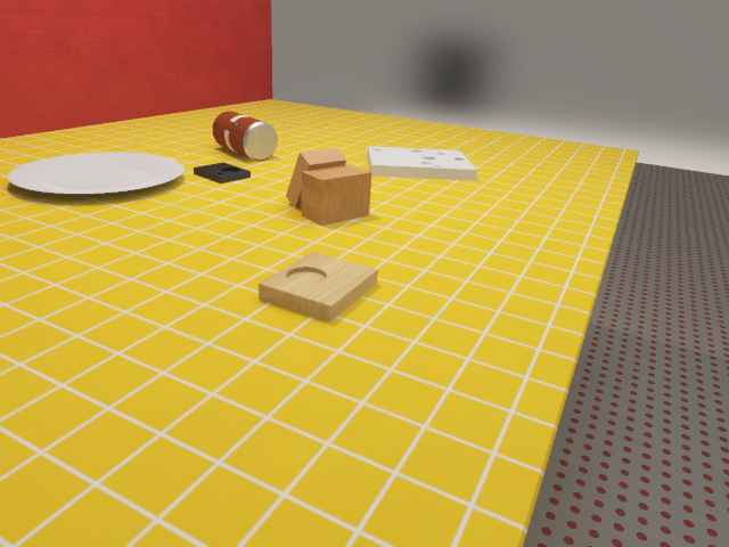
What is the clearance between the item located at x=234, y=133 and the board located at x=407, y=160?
~15.9 centimetres
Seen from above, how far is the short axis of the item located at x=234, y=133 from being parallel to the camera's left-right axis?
~41 deg
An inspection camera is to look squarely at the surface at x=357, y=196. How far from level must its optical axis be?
~0 deg
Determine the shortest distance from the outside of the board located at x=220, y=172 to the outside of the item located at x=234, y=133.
~5.1 centimetres
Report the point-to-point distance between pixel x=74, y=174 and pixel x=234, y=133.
~25.6 centimetres
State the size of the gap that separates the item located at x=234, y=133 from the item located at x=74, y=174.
~11.3 centimetres
